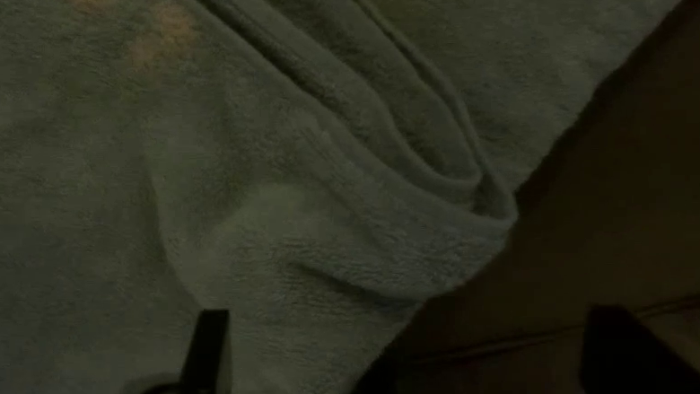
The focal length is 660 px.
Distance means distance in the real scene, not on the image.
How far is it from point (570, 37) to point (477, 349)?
0.580 feet

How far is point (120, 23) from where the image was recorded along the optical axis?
0.23 meters

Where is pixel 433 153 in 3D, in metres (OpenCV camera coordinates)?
(0.028, -0.015, 0.235)

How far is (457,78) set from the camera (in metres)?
0.25

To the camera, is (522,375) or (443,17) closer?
(443,17)

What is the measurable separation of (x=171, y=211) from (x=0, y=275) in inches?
3.19

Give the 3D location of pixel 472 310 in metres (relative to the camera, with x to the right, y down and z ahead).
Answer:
(0.064, 0.060, 0.349)

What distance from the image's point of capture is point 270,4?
236mm

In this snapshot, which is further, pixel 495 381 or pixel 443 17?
pixel 495 381

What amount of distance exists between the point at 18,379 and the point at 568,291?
0.27 meters

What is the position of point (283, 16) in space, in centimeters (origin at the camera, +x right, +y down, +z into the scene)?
(-2.3, -6.1, 22.7)

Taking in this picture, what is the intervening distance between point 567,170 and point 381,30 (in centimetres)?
13.3

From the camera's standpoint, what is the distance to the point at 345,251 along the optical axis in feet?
0.72

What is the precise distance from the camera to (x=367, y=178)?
219mm

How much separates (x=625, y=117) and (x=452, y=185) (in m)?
0.13

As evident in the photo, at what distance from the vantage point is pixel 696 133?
321mm

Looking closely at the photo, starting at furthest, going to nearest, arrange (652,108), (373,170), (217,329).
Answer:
(652,108)
(373,170)
(217,329)

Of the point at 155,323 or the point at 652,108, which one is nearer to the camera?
the point at 155,323

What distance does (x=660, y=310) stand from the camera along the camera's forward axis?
1.204 ft

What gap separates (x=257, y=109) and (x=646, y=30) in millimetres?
151

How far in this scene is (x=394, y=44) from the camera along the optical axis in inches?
9.19

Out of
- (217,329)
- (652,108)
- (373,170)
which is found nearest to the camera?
(217,329)

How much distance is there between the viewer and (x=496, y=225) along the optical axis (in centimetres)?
22.1
